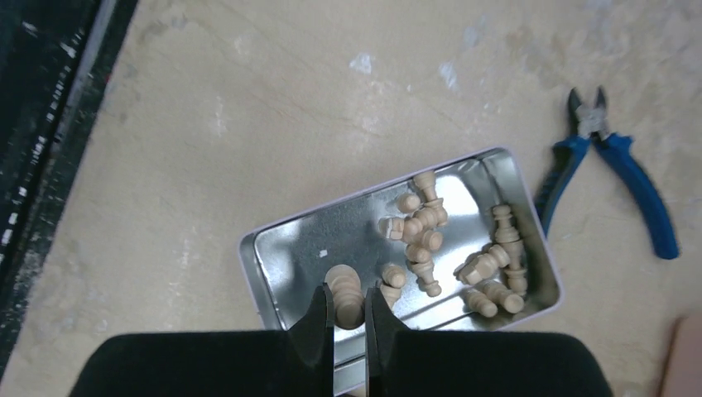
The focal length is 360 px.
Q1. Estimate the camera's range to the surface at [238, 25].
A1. 11.1 inches

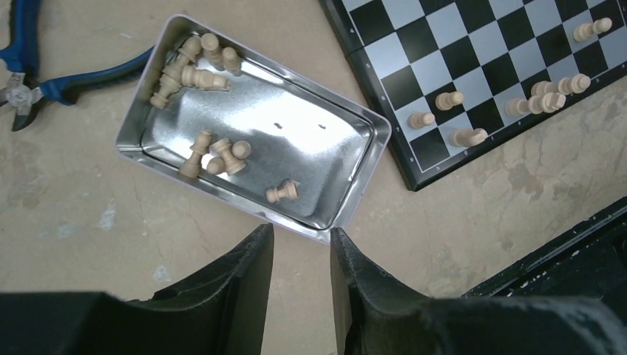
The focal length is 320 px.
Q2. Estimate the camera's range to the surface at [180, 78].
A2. 10.5 inches

